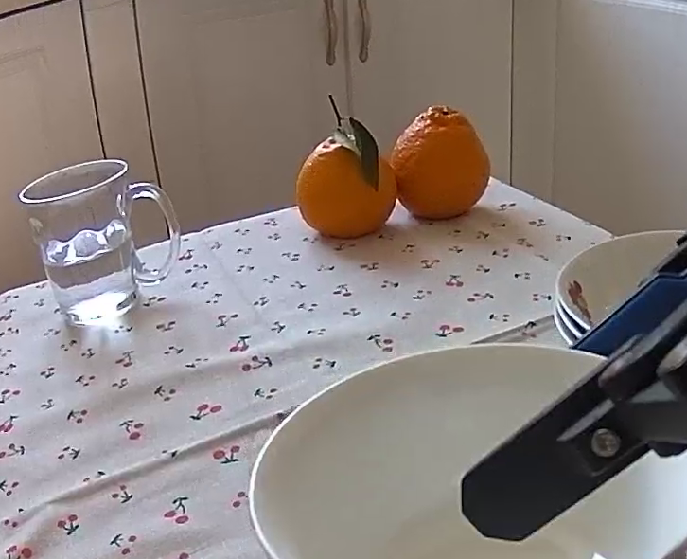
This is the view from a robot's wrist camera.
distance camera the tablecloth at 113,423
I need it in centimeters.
36.7 cm.
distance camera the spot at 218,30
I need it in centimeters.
116.4 cm.
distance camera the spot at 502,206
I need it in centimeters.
59.8 cm.
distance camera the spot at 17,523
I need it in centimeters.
30.2 cm.
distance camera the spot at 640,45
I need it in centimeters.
109.1 cm.
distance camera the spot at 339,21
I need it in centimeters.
124.8 cm.
